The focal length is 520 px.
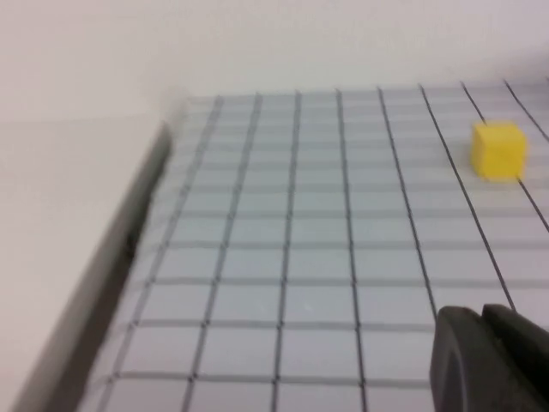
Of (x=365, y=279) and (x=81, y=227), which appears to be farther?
(x=81, y=227)

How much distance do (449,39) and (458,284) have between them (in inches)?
14.88

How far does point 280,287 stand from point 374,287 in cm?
6.4

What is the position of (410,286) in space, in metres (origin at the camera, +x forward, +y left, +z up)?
(0.357, -0.091, -0.051)

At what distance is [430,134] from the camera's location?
548 mm

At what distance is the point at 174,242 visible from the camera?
41.9 centimetres

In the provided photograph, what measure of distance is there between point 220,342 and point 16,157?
433 millimetres

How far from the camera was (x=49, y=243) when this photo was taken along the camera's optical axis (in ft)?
1.568

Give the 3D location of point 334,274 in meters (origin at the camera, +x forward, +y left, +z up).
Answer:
(0.372, -0.041, -0.045)

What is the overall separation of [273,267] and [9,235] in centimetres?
26.9

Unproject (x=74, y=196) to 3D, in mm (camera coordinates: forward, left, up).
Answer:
(544, 209, 16)

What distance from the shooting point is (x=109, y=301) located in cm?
47.8

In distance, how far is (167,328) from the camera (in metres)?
0.340

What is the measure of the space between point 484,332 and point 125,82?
25.04 inches

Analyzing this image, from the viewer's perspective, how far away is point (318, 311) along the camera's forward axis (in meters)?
0.343

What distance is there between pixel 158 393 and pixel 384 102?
450 millimetres

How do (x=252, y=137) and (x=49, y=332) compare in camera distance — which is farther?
(x=252, y=137)

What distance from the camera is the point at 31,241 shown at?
0.481 meters

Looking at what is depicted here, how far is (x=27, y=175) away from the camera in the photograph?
1.927 ft

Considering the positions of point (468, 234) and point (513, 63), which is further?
point (513, 63)

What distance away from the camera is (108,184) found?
1.833ft

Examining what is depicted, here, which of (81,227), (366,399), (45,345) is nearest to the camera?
(366,399)

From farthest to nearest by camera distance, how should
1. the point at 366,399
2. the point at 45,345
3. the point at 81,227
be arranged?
the point at 81,227
the point at 45,345
the point at 366,399
